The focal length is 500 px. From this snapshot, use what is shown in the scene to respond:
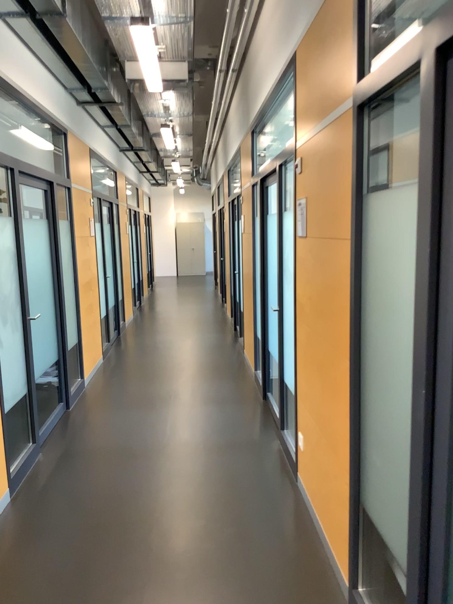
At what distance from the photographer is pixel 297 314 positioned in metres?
2.93

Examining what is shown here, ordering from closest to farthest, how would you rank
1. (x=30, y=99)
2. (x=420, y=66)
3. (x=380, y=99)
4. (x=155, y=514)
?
(x=420, y=66)
(x=380, y=99)
(x=155, y=514)
(x=30, y=99)

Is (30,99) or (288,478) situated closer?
(288,478)

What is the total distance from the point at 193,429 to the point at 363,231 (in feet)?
8.67

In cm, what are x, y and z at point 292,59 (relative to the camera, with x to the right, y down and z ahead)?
(42, -148, 313)

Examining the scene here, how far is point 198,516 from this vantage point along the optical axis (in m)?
2.84

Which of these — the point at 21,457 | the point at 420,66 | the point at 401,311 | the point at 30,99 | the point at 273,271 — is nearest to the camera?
the point at 420,66

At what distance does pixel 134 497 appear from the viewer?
3.05 m

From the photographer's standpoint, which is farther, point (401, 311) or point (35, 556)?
point (35, 556)

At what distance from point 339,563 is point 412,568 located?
3.05ft

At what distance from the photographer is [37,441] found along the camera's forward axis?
12.1 feet

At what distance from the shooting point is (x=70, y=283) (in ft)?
15.3

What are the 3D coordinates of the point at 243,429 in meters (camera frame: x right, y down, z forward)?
(0.14, 1.09, 4.08)

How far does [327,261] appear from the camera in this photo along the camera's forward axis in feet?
7.65

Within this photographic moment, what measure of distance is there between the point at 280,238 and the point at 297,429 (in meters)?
1.75

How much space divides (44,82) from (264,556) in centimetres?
387

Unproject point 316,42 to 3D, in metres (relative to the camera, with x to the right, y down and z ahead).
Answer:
(0.43, -1.20, 2.37)

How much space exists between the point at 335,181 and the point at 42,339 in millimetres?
2871

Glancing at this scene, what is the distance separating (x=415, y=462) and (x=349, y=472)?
752 millimetres

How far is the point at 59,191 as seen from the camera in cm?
441

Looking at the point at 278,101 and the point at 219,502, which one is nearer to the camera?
the point at 219,502

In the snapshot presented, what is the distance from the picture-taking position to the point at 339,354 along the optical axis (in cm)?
216

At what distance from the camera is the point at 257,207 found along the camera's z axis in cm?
463
